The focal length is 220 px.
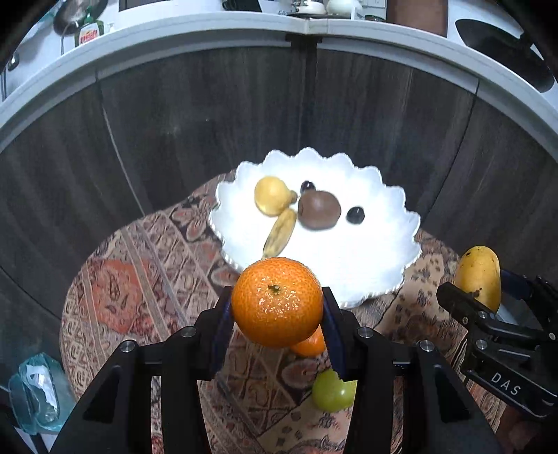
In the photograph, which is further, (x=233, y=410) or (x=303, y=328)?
(x=233, y=410)

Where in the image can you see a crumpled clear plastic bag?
[34,390]

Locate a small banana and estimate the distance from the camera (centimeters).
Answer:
(279,232), 27.6 centimeters

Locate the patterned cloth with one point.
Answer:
[140, 279]

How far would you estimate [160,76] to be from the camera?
244 mm

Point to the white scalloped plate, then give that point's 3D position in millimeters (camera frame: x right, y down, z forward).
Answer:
(366, 258), at (126, 31, 282)

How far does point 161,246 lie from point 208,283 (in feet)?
0.35

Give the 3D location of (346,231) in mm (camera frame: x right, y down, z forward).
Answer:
(107, -9, 320)

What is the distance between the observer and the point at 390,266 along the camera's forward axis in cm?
24.1

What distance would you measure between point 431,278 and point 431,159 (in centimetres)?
21.3

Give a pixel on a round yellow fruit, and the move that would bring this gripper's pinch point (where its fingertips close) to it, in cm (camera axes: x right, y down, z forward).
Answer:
(271, 196), offset (-0.6, -9.4, 17.6)

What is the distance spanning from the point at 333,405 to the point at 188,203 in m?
0.37

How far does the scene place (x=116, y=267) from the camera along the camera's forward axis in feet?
0.88

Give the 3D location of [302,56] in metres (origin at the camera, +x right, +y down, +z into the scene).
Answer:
(0.062, -0.432, 0.376)

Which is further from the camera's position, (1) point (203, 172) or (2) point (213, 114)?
(1) point (203, 172)

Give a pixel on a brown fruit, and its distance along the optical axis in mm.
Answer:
[318,209], 293 mm

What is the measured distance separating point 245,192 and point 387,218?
0.739 ft

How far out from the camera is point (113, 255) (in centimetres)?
28.1

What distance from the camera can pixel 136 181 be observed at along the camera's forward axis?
339 mm

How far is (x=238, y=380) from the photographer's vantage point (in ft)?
0.61

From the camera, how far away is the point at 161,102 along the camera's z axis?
0.913ft

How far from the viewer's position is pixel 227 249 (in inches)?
8.89

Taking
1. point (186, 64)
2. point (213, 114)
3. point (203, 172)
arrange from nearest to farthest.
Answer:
point (186, 64) → point (213, 114) → point (203, 172)
